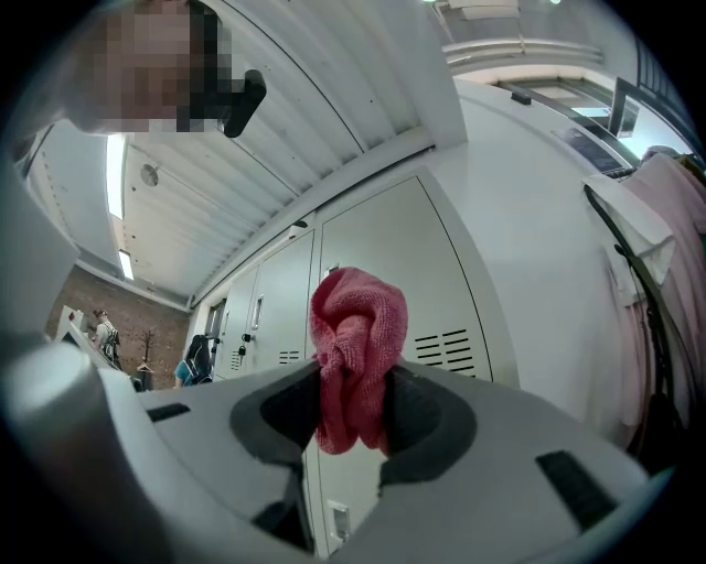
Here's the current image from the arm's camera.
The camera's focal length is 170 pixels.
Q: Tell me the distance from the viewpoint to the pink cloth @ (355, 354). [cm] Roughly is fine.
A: 9 cm
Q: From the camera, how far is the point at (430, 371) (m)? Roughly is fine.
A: 0.08 m
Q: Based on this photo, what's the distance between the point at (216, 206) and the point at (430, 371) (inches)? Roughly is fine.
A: 84 in
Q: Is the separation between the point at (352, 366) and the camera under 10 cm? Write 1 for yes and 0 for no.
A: 1
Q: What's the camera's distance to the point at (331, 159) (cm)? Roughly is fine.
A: 118 cm
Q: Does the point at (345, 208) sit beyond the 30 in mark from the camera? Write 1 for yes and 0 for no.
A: 0
